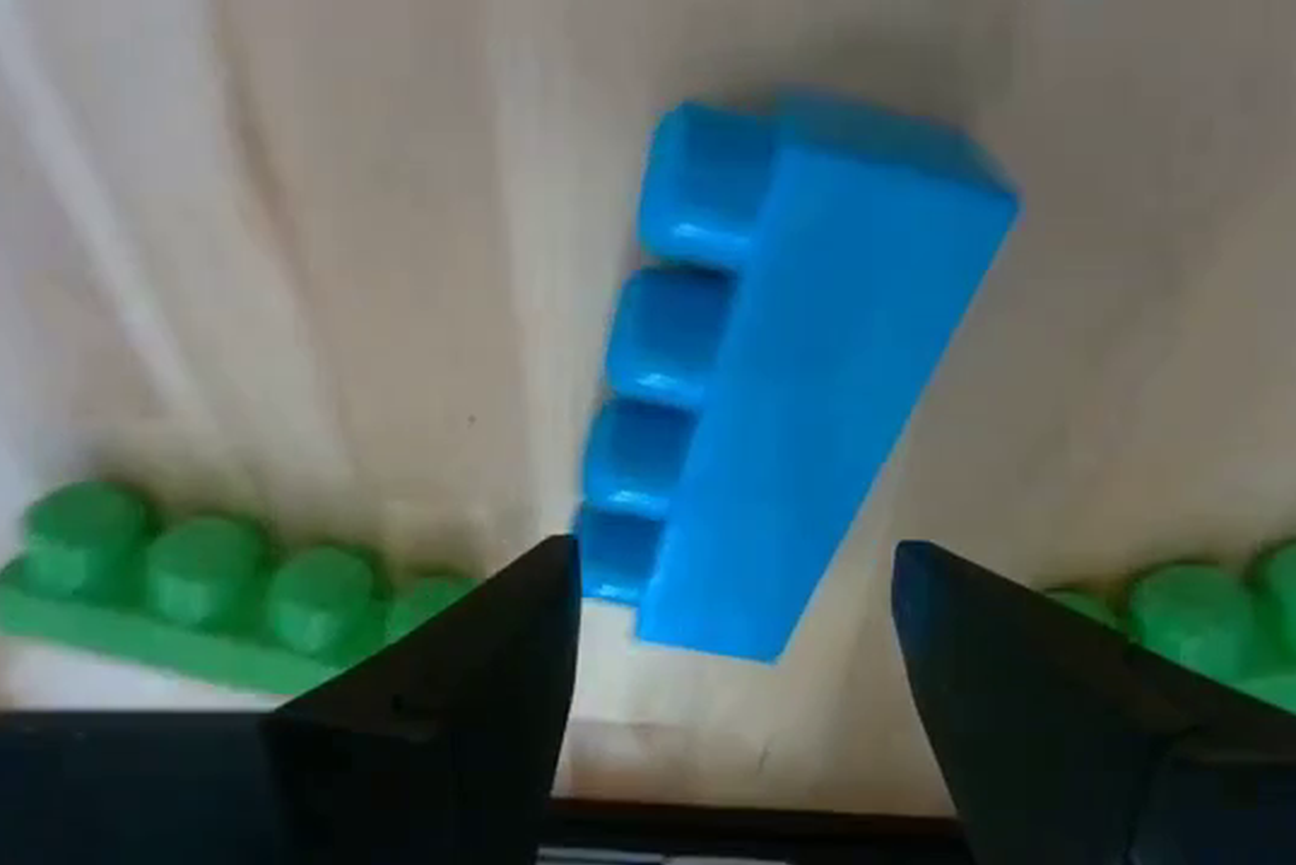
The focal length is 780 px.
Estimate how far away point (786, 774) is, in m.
0.29
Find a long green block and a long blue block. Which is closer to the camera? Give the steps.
Long green block: at (184, 601), depth ≈ 20.4 cm
Long blue block: at (829, 206), depth ≈ 12.6 cm
Depths: 12.6 < 20.4
Closer: long blue block
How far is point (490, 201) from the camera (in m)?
0.16
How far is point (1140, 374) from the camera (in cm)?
17.6
